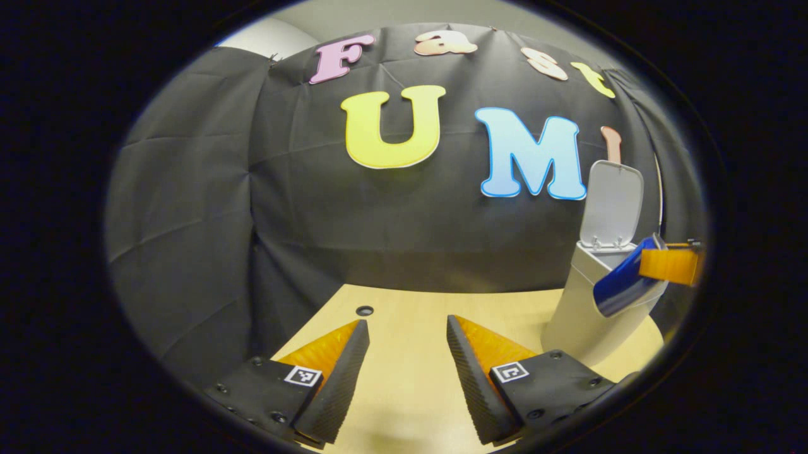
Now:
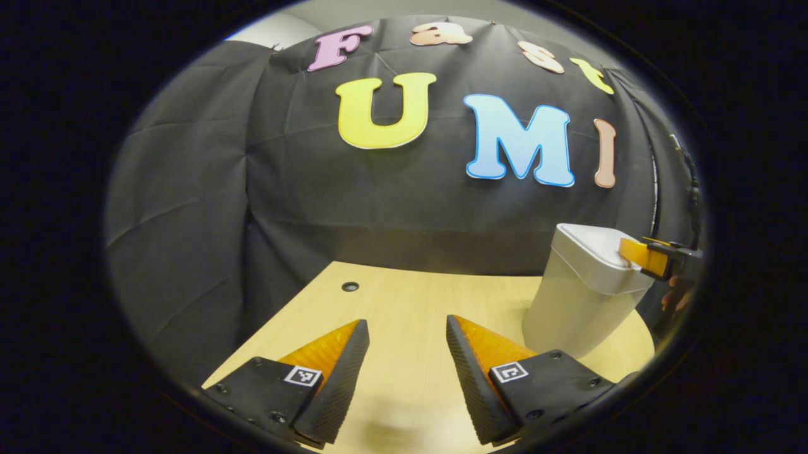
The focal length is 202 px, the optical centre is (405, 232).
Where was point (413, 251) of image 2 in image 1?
[428, 273]
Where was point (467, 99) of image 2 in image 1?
[478, 114]
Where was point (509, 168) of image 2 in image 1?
[524, 184]
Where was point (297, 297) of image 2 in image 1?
[311, 324]
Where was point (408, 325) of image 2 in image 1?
[430, 350]
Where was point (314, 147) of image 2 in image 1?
[321, 166]
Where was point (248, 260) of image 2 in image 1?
[255, 281]
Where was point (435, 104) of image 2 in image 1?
[445, 119]
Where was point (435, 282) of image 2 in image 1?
[452, 303]
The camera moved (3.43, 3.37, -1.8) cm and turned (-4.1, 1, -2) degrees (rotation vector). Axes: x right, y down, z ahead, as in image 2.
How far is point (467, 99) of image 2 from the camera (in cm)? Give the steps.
Match in image 1: (478, 114)
Lens distortion: too large to triangulate
Estimated depth ≈ 47.2 cm
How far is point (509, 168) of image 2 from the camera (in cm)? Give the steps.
Match in image 1: (524, 184)
Lens distortion: too large to triangulate
Estimated depth ≈ 52.4 cm
